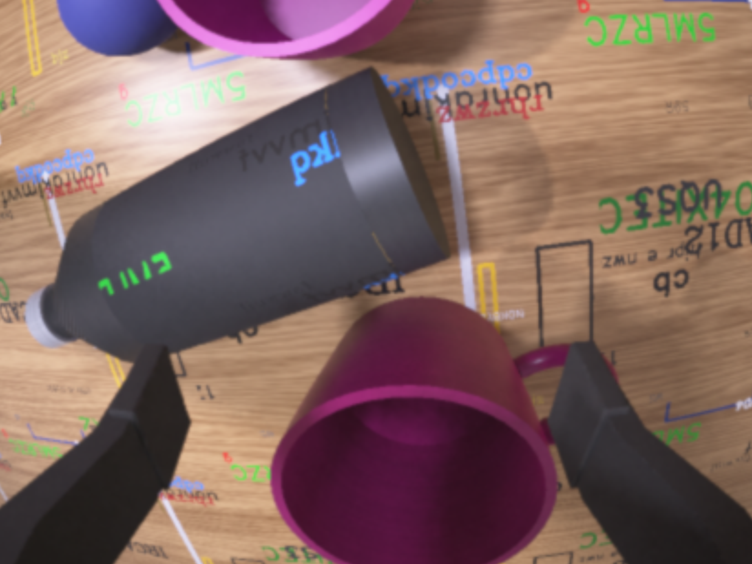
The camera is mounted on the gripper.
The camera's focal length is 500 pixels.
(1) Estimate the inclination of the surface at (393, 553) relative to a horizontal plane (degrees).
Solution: 87 degrees
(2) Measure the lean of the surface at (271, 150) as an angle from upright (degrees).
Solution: 50 degrees
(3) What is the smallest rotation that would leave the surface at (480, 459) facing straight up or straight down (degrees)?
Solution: 84 degrees
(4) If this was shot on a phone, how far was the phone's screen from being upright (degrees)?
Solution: 68 degrees
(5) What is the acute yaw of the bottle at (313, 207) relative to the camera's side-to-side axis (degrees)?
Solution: 23 degrees
